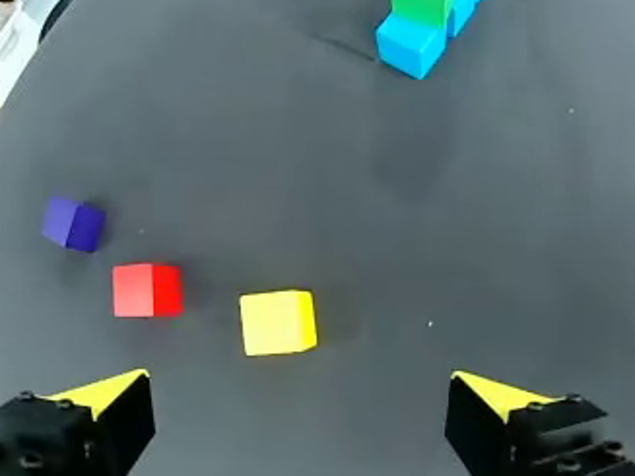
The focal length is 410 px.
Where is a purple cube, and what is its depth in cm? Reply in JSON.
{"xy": [72, 224], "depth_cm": 24.5}
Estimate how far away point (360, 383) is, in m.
0.206
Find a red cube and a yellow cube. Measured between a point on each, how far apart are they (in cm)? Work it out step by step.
Red cube: pixel (146, 288), depth ≈ 21.8 cm
Yellow cube: pixel (280, 321), depth ≈ 19.3 cm
Difference across the image ≈ 7.7 cm
Depth difference = 21.8 - 19.3 = 2.5 cm
Total distance = √(difference across the image² + depth difference²) = √(7.7² + 2.5²) = 8.1 cm
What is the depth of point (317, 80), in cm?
24.4
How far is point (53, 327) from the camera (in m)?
0.269
